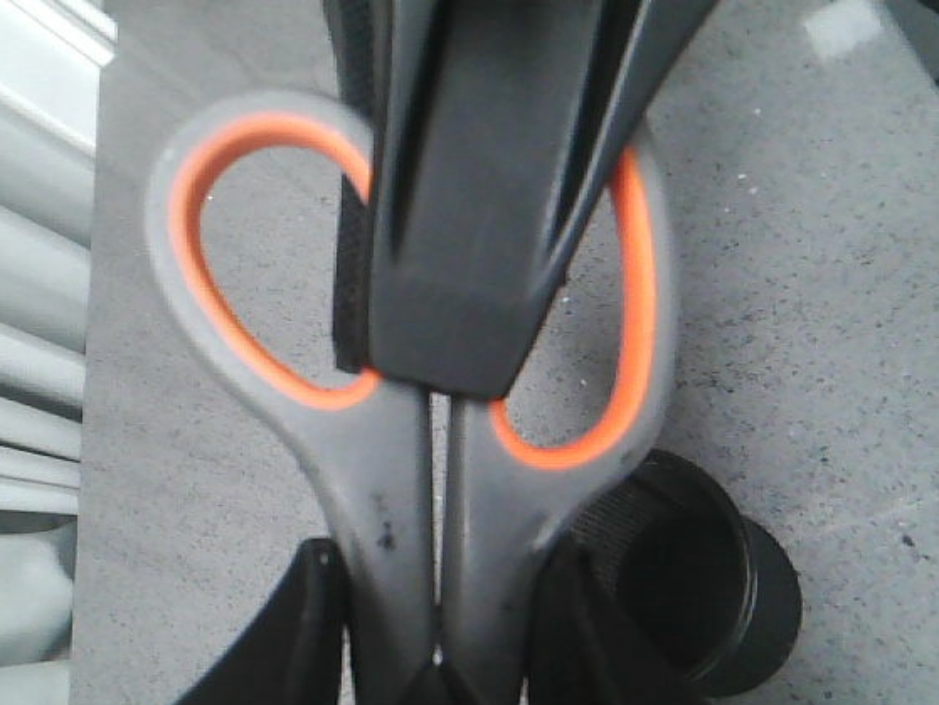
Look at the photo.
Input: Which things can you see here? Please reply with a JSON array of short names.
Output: ["scissors", "black gripper parts", "black mesh container", "speckled grey surface", "white ridged object"]
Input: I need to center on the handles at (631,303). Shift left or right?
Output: Right, as far as I can tell.
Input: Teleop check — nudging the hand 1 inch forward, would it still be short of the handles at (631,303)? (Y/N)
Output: N
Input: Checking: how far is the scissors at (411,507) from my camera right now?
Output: I'd estimate 4.1 inches.
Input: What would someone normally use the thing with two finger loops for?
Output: cutting things like paper
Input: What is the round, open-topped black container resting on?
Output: a speckled grey surface
